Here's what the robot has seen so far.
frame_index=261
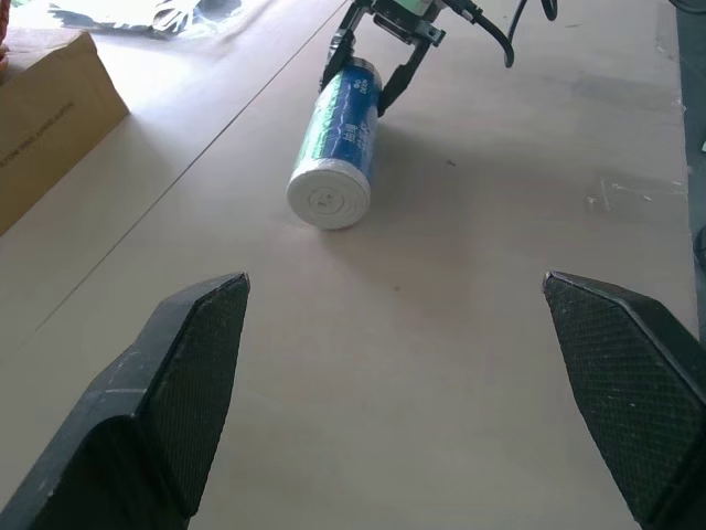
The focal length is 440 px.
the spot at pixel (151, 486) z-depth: 6.2 centimeters
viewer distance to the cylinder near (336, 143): 27.7 centimeters
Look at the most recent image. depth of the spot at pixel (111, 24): 49.6 centimeters
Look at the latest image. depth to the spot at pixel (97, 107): 37.3 centimeters
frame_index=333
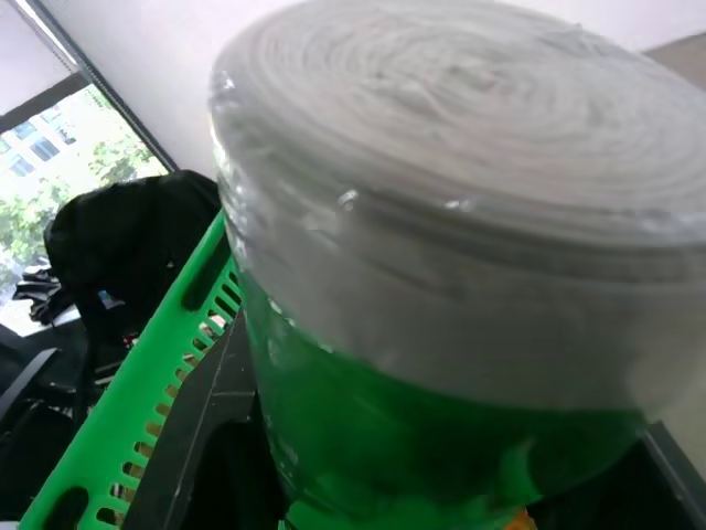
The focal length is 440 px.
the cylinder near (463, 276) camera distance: 4.7 centimeters
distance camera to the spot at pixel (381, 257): 4.8 centimeters
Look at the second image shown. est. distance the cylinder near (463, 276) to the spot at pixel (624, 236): 1.8 centimeters
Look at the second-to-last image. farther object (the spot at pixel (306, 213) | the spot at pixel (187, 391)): the spot at pixel (306, 213)
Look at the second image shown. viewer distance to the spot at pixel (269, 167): 5.4 centimeters
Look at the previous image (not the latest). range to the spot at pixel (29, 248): 31.2 centimeters
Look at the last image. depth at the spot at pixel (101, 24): 85.5 centimeters
